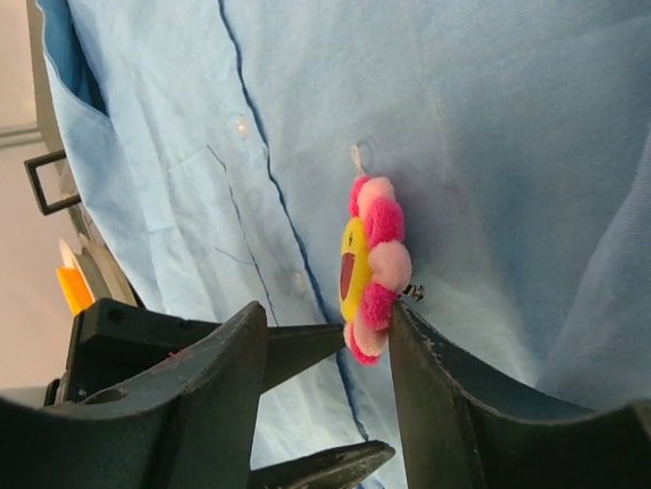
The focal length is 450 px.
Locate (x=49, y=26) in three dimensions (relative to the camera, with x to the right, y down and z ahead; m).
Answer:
(-0.232, -0.183, 0.378)

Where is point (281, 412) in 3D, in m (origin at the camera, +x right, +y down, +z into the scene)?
(-0.032, 0.120, 0.318)

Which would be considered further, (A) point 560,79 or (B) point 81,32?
(B) point 81,32

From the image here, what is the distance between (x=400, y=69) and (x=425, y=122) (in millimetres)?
20

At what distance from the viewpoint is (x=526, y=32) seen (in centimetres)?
11.3

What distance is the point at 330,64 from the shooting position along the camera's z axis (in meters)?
0.175

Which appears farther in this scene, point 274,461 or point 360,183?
point 274,461

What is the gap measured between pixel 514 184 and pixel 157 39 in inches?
10.24

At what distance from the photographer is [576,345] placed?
0.128m

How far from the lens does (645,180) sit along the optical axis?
0.103 metres

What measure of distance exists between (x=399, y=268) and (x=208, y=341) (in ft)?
0.227

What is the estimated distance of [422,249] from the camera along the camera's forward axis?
168 mm

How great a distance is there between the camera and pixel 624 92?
10.1 centimetres

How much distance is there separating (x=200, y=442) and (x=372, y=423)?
0.176 metres

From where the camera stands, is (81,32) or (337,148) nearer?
(337,148)

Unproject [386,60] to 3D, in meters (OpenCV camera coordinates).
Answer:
(0.021, -0.063, 0.153)

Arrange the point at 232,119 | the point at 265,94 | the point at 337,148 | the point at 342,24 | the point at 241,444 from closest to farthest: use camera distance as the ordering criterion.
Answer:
the point at 241,444
the point at 342,24
the point at 337,148
the point at 265,94
the point at 232,119

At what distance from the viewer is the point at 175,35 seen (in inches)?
10.67

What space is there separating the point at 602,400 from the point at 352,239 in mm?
95

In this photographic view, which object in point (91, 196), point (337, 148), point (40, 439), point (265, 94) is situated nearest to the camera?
point (40, 439)

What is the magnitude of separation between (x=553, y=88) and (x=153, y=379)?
116 mm

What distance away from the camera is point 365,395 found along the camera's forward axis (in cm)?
23.2

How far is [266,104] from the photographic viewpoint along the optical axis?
0.218 meters
